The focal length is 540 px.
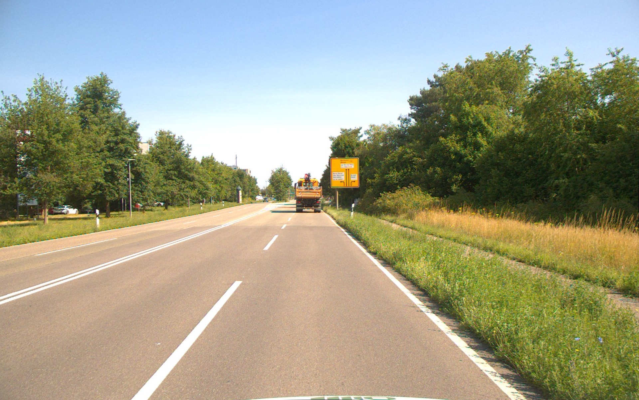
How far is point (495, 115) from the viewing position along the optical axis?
45.0m

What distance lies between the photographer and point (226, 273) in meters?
11.0

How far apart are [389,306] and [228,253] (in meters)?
7.84

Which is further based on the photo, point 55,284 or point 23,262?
point 23,262

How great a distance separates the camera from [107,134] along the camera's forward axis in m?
53.6

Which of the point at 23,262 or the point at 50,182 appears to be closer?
the point at 23,262

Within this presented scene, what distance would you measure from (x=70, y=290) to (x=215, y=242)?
9.56m

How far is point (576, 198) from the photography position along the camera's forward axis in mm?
31888

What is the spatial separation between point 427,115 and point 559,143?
3337 cm

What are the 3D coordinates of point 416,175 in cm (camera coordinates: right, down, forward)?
(776, -171, 4521)

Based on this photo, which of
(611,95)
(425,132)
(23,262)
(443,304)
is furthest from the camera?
(425,132)

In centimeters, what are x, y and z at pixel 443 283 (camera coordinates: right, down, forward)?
(176, 122, 792)

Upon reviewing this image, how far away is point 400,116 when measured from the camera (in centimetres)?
7156

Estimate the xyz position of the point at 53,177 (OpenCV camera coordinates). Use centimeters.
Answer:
(-2180, -149, 4315)

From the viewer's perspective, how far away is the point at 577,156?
3055cm

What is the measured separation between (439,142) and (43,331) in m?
41.5

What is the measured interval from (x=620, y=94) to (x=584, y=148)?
134 inches

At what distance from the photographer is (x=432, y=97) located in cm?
6241

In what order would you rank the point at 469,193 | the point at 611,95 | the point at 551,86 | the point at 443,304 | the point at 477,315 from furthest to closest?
the point at 469,193 → the point at 551,86 → the point at 611,95 → the point at 443,304 → the point at 477,315

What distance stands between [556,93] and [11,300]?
31090mm

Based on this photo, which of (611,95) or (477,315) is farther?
(611,95)

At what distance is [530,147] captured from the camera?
3525 centimetres

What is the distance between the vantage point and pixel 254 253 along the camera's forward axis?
14.8 metres
